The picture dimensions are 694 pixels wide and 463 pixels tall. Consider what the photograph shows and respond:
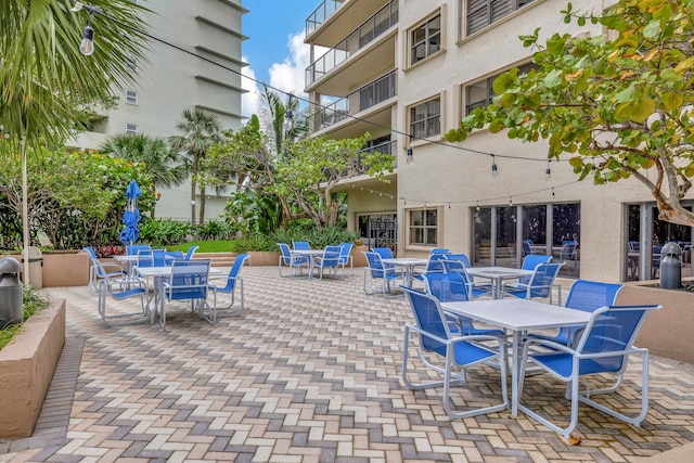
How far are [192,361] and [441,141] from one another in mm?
11996

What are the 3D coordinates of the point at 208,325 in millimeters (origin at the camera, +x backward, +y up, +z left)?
(-6852, -1467, 2150)

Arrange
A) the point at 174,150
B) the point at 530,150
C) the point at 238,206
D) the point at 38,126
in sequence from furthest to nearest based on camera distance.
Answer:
the point at 174,150 > the point at 238,206 > the point at 530,150 > the point at 38,126

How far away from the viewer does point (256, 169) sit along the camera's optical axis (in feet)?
59.2

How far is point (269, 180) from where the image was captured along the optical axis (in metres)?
18.4

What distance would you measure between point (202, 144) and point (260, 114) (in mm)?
6061

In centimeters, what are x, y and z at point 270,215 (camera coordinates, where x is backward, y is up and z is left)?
(-1978, 73, 343)

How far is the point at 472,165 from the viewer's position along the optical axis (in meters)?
13.8

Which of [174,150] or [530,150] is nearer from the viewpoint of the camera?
[530,150]

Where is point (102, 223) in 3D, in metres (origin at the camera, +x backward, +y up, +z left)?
(-14.27, 0.25, 7.92)

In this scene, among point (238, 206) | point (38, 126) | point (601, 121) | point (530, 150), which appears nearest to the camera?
point (601, 121)

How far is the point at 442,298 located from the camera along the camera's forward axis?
15.8 feet

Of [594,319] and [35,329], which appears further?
[35,329]

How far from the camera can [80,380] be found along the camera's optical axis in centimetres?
439

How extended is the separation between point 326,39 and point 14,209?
16973 millimetres

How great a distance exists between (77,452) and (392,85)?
17301 millimetres

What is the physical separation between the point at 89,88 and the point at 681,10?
17.3ft

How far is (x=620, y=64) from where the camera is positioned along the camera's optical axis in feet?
8.63

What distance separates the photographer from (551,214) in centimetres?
1166

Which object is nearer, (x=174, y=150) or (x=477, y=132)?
(x=477, y=132)

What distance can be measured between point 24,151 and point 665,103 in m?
6.16

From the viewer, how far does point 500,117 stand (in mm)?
3361

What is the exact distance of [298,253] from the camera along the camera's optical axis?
12742 mm
